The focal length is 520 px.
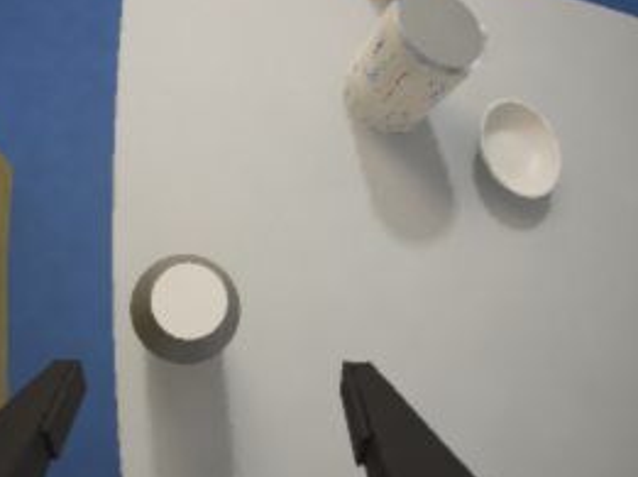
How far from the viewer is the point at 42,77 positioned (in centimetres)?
99.6

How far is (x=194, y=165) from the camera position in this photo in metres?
0.372

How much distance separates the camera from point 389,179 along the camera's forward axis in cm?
41.5

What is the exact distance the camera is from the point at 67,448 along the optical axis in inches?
34.19

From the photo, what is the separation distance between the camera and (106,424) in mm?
901

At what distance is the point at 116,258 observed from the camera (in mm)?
343
